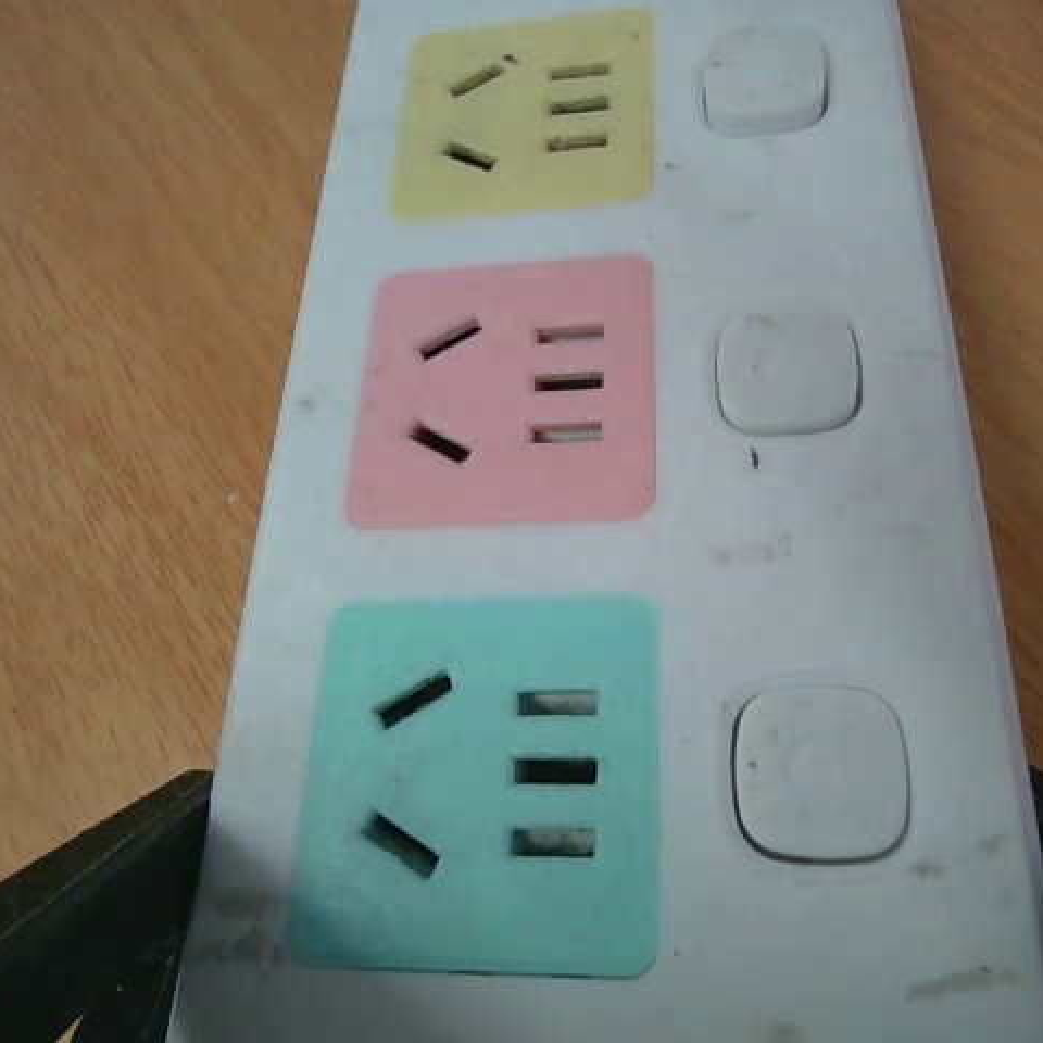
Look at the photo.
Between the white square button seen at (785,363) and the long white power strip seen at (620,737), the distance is 42 mm.
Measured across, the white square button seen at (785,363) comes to 15 mm.
